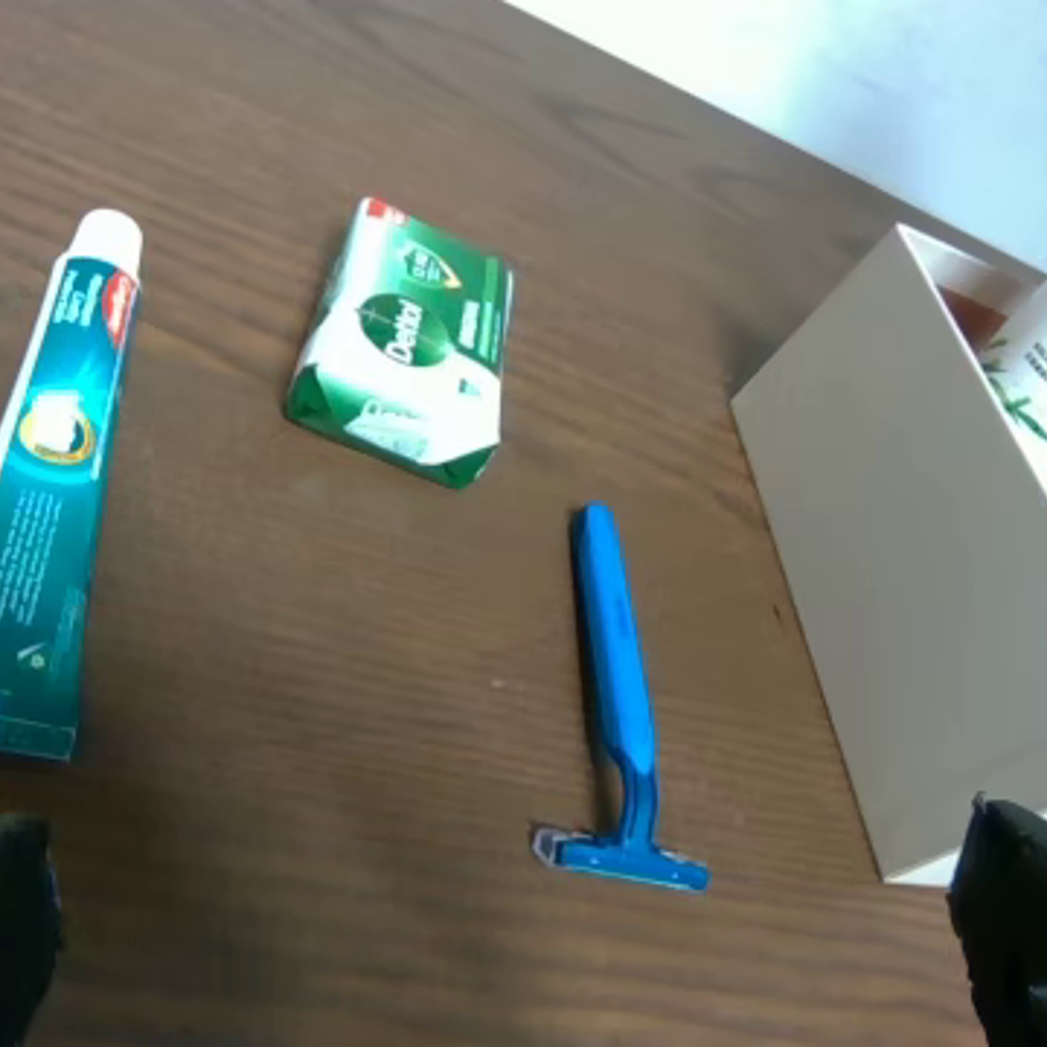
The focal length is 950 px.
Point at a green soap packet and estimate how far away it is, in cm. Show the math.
Pixel: (399, 373)
Opposite edges: (321, 306), (502, 378)
Size in the image = sqrt((502 - 321)**2 + (378 - 306)**2) = 195 px
Physical size ~ 5.5 cm
Depth = focal length * physical size / size in the image = 950 * 5.5 / 195 = 26.8 cm
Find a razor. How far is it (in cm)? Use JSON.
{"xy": [618, 856], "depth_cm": 21.7}
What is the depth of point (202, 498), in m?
0.237
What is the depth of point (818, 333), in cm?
33.7
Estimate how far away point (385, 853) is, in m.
0.204
